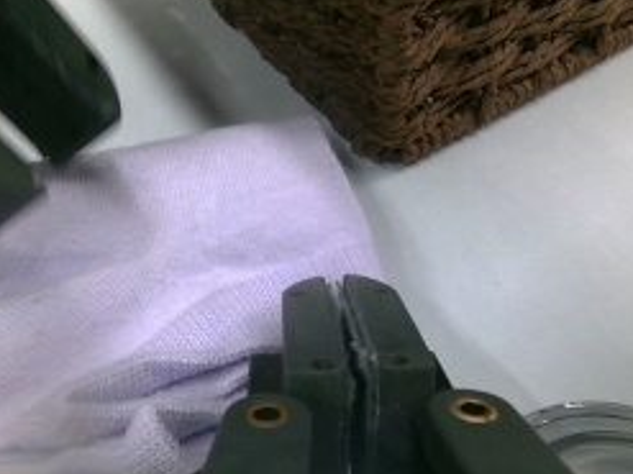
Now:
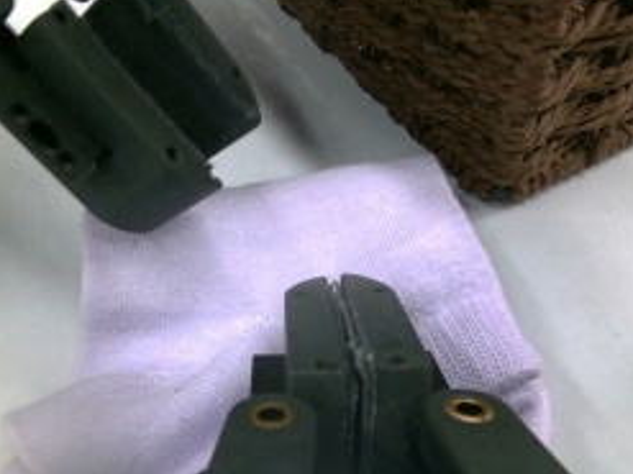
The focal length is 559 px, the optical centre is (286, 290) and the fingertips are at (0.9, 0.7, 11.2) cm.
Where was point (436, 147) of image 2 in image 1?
[331, 114]
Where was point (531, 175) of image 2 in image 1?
[417, 136]
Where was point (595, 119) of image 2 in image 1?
[474, 78]
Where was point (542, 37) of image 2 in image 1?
out of view
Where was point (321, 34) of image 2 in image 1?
[226, 9]
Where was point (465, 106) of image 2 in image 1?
[349, 71]
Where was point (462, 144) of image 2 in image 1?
[350, 109]
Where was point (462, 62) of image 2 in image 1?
[341, 28]
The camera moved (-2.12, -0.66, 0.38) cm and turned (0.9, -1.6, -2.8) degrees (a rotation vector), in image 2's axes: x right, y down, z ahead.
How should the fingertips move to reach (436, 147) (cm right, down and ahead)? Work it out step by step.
In image 1: (331, 114)
Lens distortion: small
Corrected for the turn = (331, 114) rotated by (-0.9, 1.6, 2.8) degrees = (355, 126)
Disparity in x = 355 − 436 = -81 px
Pixels from centre = 355 − 286 = 69 px
Depth = (focal length × move right − pixels from centre × move ahead) / disparity = (559 × (-2.12) − 69 × 0.38) / (-81) = (-1185.08 − 26.22) / (-81) = -1211.3 / (-81) = 15.0 cm
Right of the camera = (x − centre x) × depth / focal length = (436 − 286) × 15.0 / 559 = 4.0 cm
Down from the camera = (y − centre y) × depth / focal length = (147 − 290) × 15.0 / 559 = -3.8 cm
From the fingertips = (right, down, depth) − fingertips = (4.0, -3.8, 15.0) − (0.9, 0.7, 11.2) = (3.1, -4.5, 3.8) cm
Between the fingers? no
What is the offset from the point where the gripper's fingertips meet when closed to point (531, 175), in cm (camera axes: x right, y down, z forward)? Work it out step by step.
In image 1: (417, 136)
Lens distortion: small
Corrected for the turn = (417, 136) rotated by (-0.9, 1.6, 2.8) degrees = (440, 151)
Disparity in x = 440 − 531 = -91 px
Pixels from centre = 440 − 286 = 154 px
Depth = (focal length × move right − pixels from centre × move ahead) / disparity = (559 × (-2.12) − 154 × 0.38) / (-91) = (-1185.08 − 58.52) / (-91) = -1243.6 / (-91) = 13.7 cm
Right of the camera = (x − centre x) × depth / focal length = (531 − 286) × 13.7 / 559 = 6.0 cm
Down from the camera = (y − centre y) × depth / focal length = (175 − 290) × 13.7 / 559 = -2.8 cm
From the fingertips = (right, down, depth) − fingertips = (6.0, -2.8, 13.7) − (0.9, 0.7, 11.2) = (5.1, -3.5, 2.5) cm
Between the fingers? no
